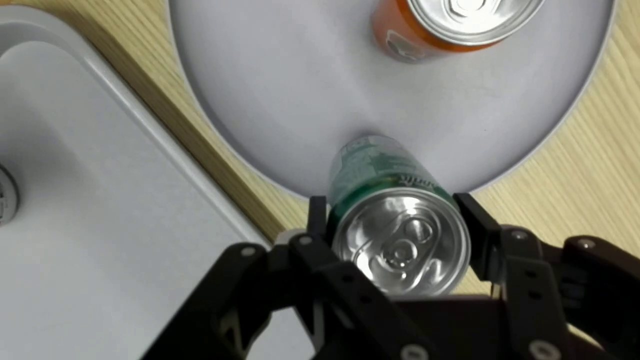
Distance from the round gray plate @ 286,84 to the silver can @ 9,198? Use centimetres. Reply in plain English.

Just about 21.3 cm.

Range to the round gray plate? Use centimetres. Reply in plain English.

Close to 24.3 cm.

